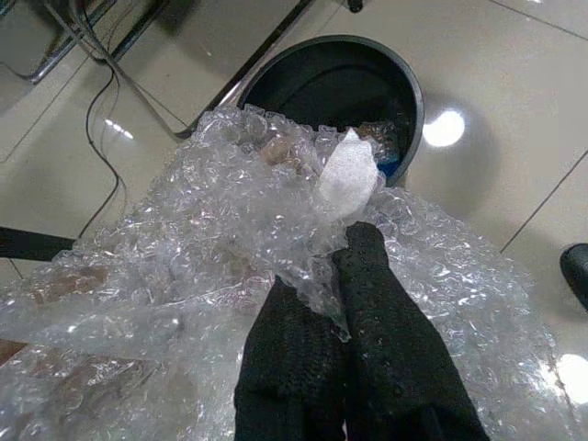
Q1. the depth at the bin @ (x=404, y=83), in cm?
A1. 50.0

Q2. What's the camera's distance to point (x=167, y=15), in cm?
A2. 100.2

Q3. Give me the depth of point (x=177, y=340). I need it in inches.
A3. 4.3

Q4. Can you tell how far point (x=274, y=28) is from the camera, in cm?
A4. 89.3

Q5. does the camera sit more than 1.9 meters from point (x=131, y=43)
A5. No.

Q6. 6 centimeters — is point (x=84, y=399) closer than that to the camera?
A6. No.

